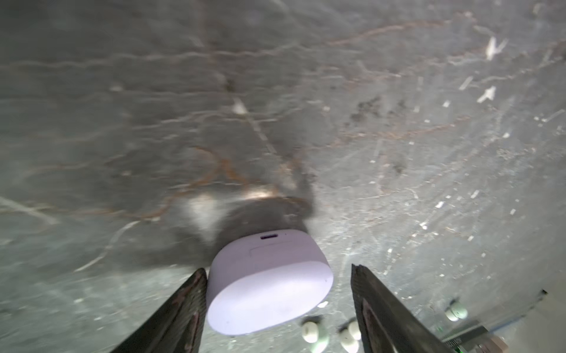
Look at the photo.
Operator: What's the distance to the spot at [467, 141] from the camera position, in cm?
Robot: 12.4 cm
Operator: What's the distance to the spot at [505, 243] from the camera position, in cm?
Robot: 22.4 cm
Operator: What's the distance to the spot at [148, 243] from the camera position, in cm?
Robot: 8.6 cm
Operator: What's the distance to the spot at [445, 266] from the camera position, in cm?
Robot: 19.9 cm
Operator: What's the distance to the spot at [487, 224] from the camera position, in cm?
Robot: 18.7 cm
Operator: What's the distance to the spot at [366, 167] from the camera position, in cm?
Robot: 10.7 cm
